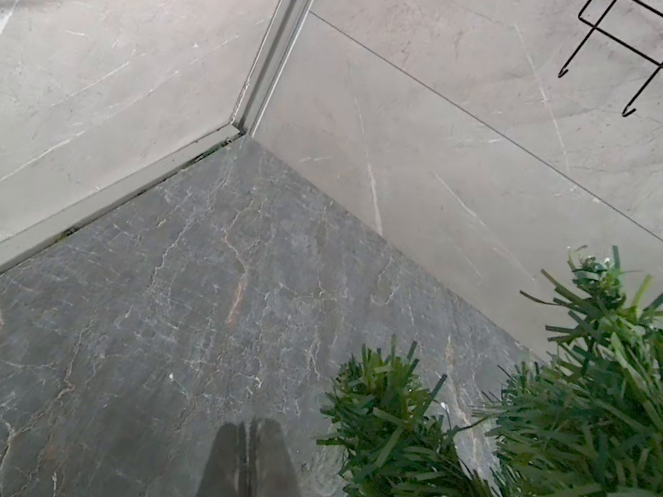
Q: What's the z-distance of the spot at 591,154 from the camera?
A: 64.4 cm.
Q: What's the z-distance of the spot at 9,131 from the camera?
A: 34.9 cm.
Q: What's the z-distance of the spot at 404,217 from the camera?
A: 77.0 cm.
Q: What's the z-distance of the spot at 340,169 from the camera?
A: 77.0 cm.
Q: What's the z-distance of the spot at 175,297 from the camera?
A: 46.6 cm.
Q: What's the z-distance of the spot at 113,87 from the camera?
A: 43.3 cm.
Q: what is distance of the spot at 281,349 to the camera
A: 49.3 cm.
Q: Q: distance between the spot at 281,349 and the spot at 340,169?
A: 35.0 cm.
